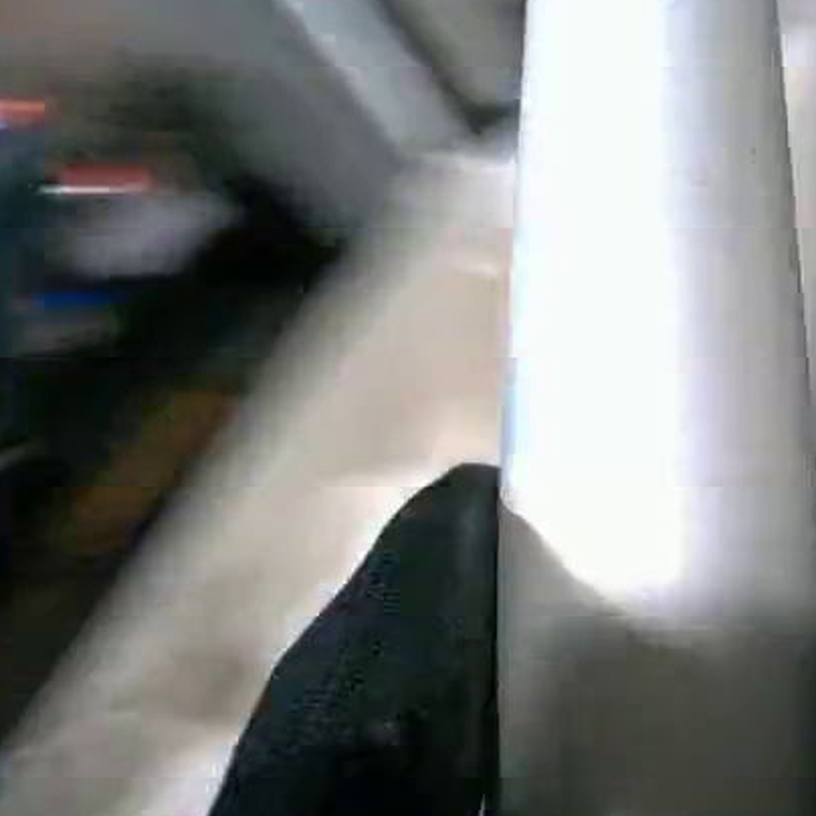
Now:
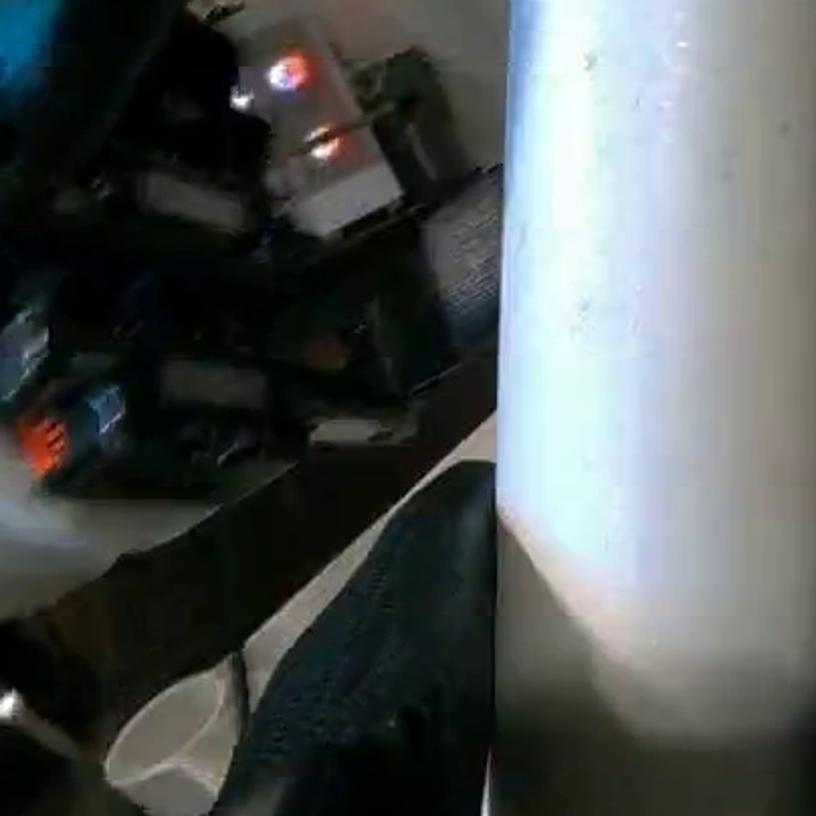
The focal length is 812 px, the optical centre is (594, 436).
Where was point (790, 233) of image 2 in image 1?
moved
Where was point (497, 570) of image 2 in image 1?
on the gripper
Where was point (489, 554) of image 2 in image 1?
on the gripper
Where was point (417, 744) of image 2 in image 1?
on the gripper
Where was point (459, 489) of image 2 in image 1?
on the gripper
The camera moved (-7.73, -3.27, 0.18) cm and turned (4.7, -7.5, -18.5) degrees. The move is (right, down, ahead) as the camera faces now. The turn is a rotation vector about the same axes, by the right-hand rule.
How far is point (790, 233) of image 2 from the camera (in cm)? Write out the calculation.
Same point in image 1: it moved, so can't triangulate
Depth by eye: about 8.6 cm
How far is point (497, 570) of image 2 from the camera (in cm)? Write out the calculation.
Same point in image 1: it moves with the camera, so can't triangulate
Depth by eye: about 8.8 cm
